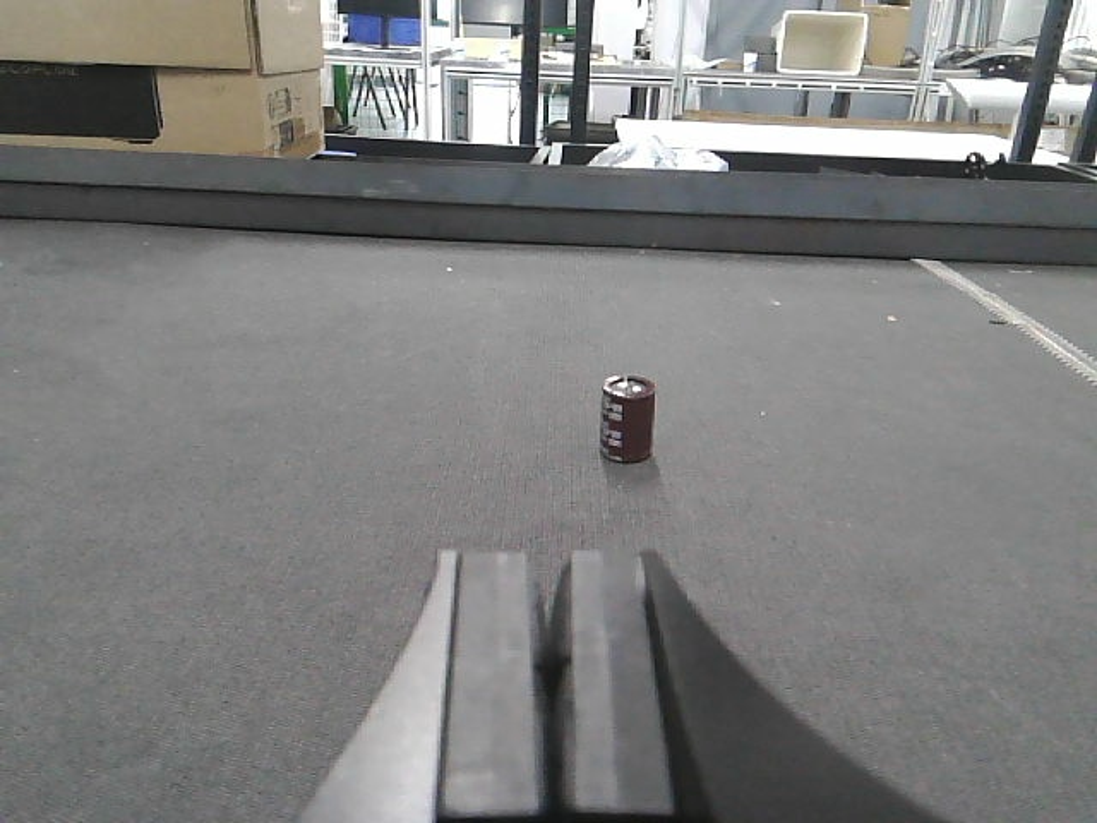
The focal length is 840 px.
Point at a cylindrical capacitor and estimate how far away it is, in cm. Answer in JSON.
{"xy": [626, 419], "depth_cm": 45.9}
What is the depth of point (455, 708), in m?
0.084
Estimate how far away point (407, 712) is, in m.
0.085
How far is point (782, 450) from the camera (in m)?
0.489
